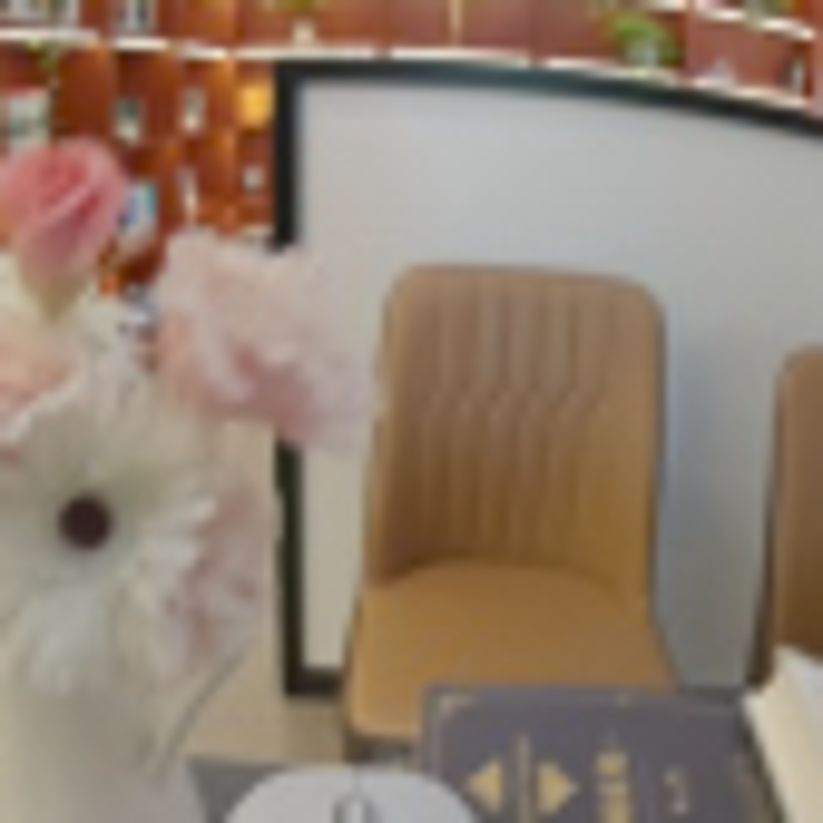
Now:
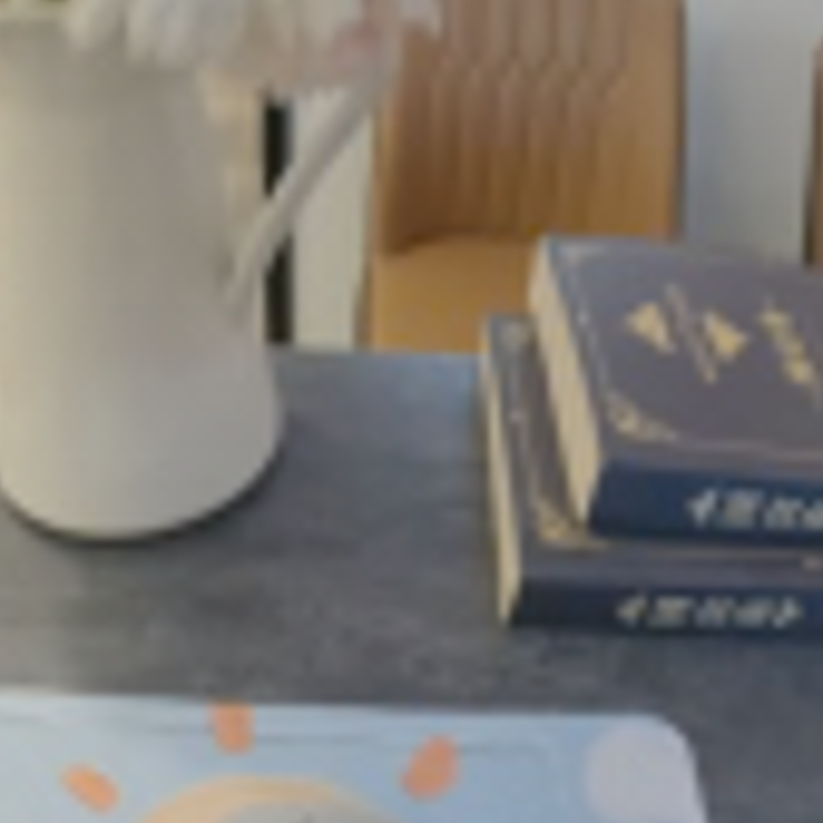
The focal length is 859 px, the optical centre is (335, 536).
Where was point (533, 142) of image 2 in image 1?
[518, 468]
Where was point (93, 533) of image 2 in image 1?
out of view
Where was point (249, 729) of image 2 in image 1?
out of view
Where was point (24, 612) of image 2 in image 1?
out of view
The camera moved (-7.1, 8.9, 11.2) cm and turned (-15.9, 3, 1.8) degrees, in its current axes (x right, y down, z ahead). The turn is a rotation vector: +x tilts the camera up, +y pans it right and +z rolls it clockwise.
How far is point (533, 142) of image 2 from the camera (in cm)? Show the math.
In image 1: (518, 468)
Lens distortion: too large to triangulate
Estimated depth: about 103.3 cm
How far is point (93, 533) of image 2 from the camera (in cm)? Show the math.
In image 1: out of view, so can't triangulate
Estimated depth: about 33.2 cm
